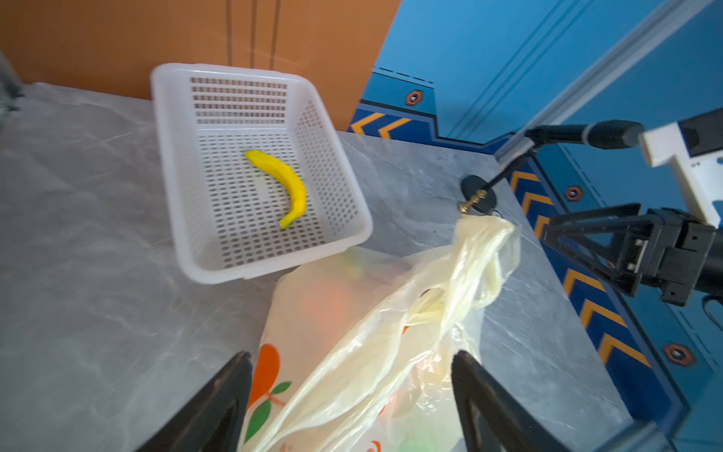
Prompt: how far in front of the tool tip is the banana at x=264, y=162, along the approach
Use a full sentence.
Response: In the pointing direction, the distance still to close between the jaws and the banana at x=264, y=162 is 39.7 centimetres.

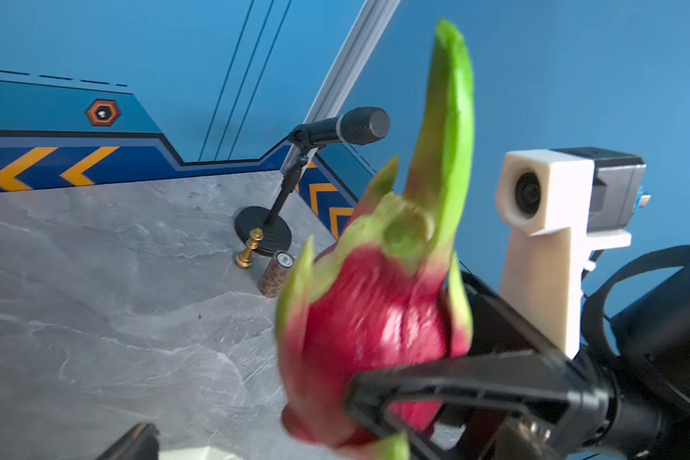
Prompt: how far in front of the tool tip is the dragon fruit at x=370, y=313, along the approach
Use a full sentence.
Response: In the pointing direction, the distance still to close between the jaws and the dragon fruit at x=370, y=313 is 4.3 centimetres.

